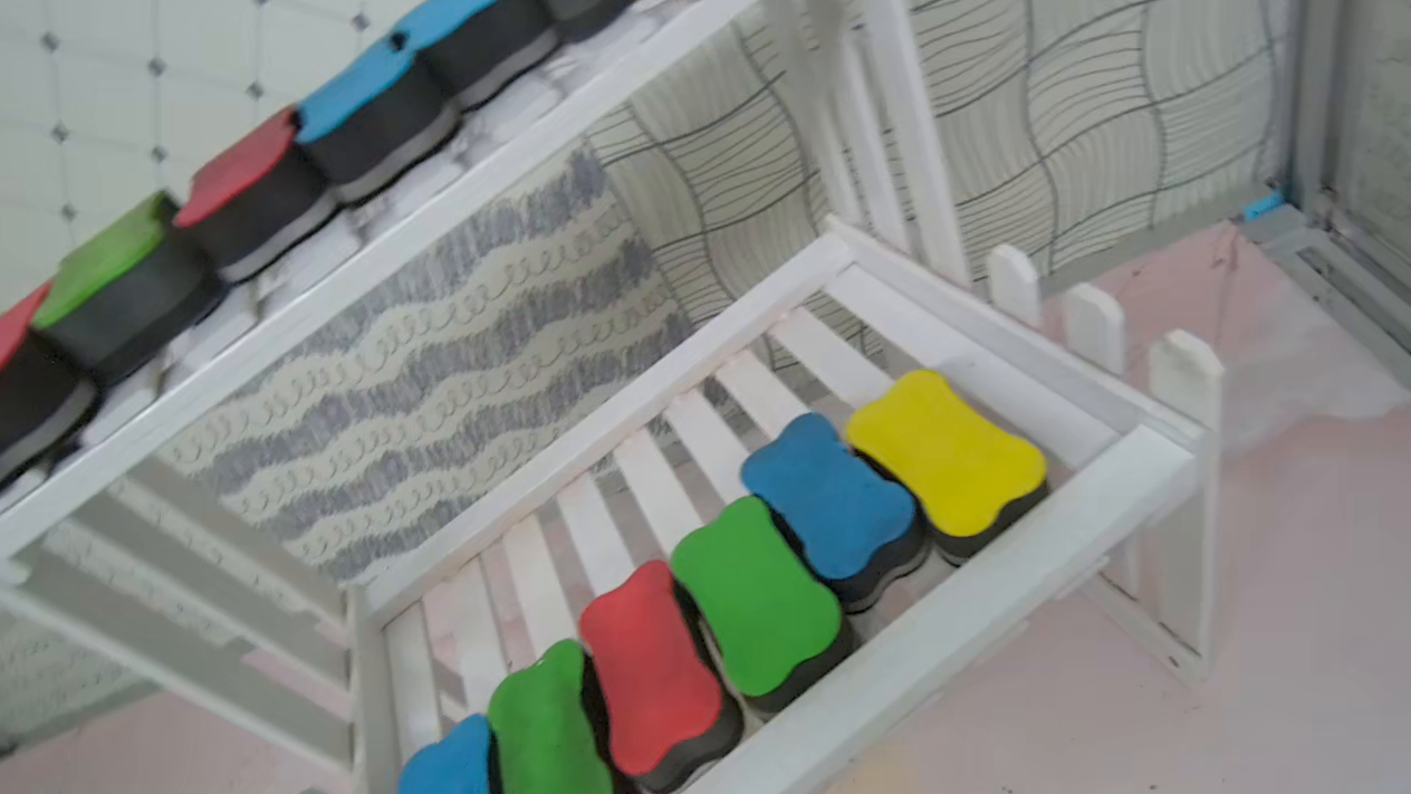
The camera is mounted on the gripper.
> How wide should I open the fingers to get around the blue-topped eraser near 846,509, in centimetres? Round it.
I'd put it at 3 centimetres.
